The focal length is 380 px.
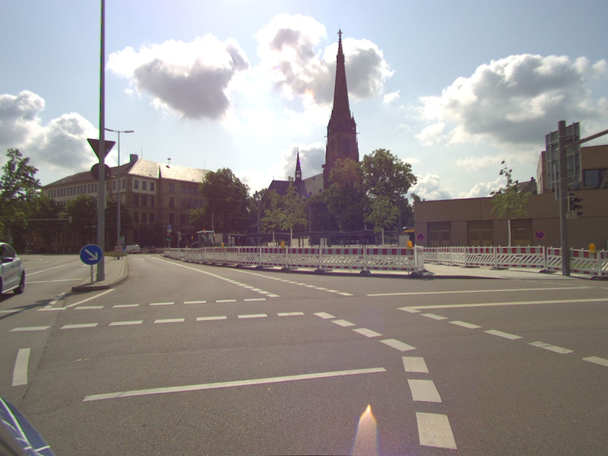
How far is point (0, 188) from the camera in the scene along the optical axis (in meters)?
53.3

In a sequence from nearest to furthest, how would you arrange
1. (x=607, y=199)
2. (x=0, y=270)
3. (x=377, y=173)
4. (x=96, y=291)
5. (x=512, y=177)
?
(x=0, y=270), (x=96, y=291), (x=512, y=177), (x=607, y=199), (x=377, y=173)

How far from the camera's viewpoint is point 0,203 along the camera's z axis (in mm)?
54737

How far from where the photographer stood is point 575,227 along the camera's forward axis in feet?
83.4

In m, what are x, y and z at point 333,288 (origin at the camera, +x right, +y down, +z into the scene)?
(0.88, 1.72, 11.01)

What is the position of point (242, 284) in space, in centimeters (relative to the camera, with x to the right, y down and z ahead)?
(-200, 179, 1241)

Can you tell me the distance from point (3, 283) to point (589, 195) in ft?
101

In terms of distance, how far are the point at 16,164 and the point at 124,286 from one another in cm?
5775

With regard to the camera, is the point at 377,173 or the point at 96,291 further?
the point at 377,173

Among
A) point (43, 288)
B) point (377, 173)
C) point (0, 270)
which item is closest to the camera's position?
point (0, 270)

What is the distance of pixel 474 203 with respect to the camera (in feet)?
94.0

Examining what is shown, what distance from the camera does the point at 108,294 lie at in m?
10.1

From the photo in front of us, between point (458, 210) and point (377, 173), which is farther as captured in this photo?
point (377, 173)

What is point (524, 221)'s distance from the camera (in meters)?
27.3

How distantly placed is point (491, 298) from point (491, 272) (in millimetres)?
8289

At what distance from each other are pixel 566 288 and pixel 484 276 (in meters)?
4.19

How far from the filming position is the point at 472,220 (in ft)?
94.5

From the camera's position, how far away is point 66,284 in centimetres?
1321

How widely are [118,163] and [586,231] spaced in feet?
129

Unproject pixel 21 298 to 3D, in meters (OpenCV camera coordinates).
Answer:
(-7.03, 1.71, 9.61)

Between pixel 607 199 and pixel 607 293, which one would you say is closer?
pixel 607 293

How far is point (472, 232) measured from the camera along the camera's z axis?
1142 inches

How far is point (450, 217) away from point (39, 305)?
27.5 m
